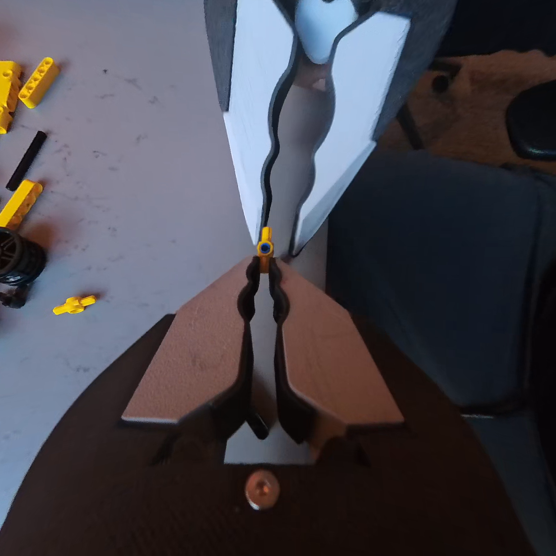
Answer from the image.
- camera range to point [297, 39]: 12 cm.
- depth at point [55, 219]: 18 cm.
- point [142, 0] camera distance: 24 cm.
